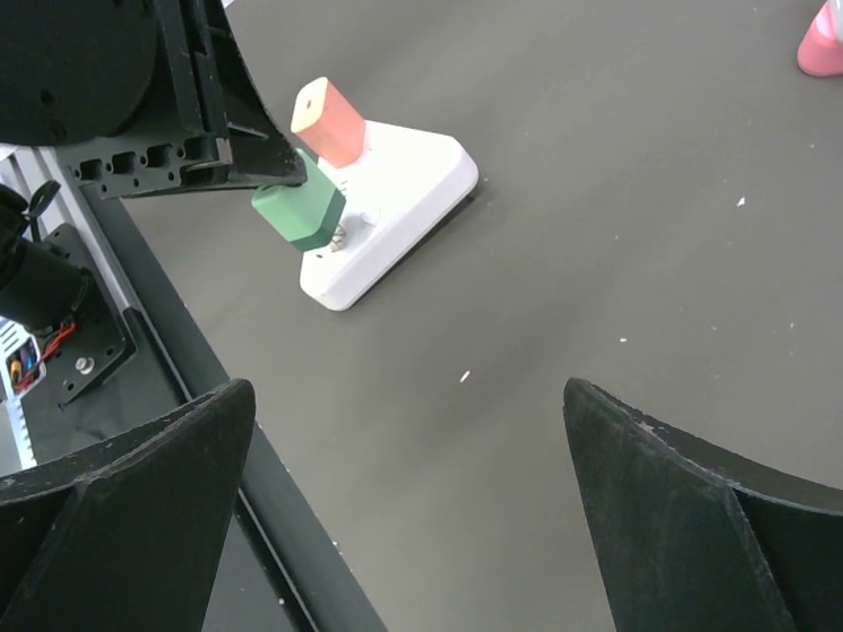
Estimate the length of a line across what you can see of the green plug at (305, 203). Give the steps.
True size ~ 4.3 cm
Opposite edges: (278, 232), (330, 179)
Apparent size = sqrt((330 - 278)**2 + (232 - 179)**2) = 74 px
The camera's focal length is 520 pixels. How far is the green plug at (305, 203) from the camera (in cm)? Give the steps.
Distance = focal length * true size / apparent size = 520 * 4.3 / 74 = 30.2 cm
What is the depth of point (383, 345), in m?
0.328
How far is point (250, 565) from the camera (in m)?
0.291
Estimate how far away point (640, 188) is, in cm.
31.5
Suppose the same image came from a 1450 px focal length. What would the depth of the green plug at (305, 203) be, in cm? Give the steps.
Distance = focal length * true size / apparent size = 1450 * 4.3 / 74 = 84.3 cm
